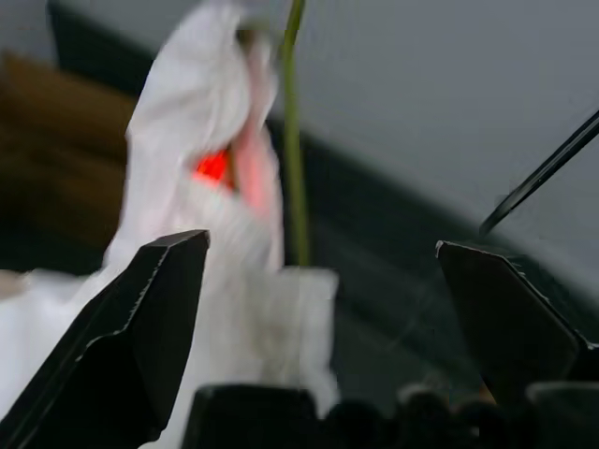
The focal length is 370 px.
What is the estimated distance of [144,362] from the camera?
64 mm

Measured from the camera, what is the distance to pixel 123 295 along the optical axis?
65mm

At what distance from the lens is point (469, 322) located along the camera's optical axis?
0.289 ft

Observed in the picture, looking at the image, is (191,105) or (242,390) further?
(191,105)

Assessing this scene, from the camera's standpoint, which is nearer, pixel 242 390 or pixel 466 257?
pixel 242 390

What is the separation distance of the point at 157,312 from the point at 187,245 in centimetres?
2.1

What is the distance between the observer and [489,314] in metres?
0.080

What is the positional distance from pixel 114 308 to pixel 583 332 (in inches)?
3.07

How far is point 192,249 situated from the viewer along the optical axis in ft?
0.300

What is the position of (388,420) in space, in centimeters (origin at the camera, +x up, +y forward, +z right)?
(-3.3, 6.2, 1.5)

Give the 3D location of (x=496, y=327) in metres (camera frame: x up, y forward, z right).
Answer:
(-0.022, 0.077, 0.042)

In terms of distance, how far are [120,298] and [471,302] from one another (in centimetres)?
7.6

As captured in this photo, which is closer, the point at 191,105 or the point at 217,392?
the point at 217,392

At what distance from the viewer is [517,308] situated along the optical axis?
72mm

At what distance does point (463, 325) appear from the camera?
0.300 feet

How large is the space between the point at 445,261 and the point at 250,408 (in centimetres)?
7.1

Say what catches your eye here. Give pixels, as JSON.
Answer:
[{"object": "thin wire", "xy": [293, 139]}]

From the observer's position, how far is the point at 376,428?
0.060 meters
